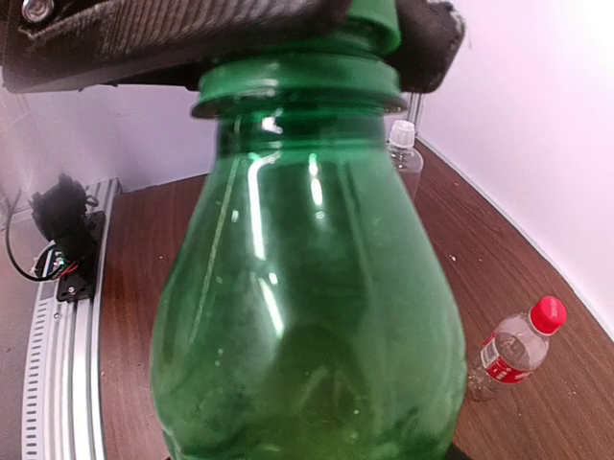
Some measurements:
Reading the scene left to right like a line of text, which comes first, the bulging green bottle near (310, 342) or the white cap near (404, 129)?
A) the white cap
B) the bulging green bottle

B)

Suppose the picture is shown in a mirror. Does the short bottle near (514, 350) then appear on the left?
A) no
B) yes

B)

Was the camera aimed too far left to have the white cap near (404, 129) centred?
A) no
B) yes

B)

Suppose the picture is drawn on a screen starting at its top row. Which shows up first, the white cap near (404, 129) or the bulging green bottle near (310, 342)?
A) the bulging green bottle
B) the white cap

B)

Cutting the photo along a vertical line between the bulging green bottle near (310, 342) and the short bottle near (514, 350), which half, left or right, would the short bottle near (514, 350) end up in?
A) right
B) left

A)

